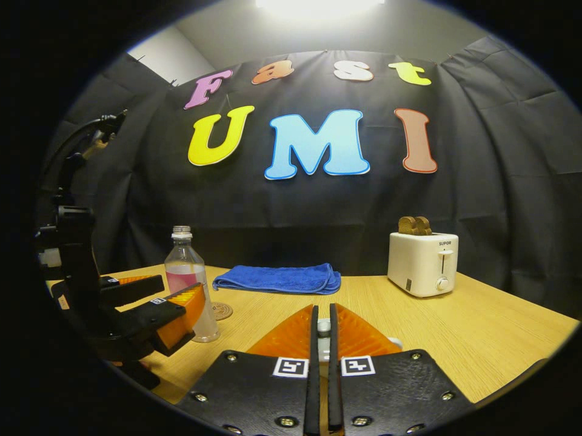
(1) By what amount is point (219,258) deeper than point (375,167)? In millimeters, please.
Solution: ~128 mm.
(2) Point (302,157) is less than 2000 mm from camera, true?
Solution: Yes.
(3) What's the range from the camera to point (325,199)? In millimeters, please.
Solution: ~637 mm.
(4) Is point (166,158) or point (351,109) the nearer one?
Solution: Point (351,109).
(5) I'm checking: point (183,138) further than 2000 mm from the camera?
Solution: No.
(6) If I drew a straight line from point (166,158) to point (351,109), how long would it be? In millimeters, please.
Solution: ~888 mm.
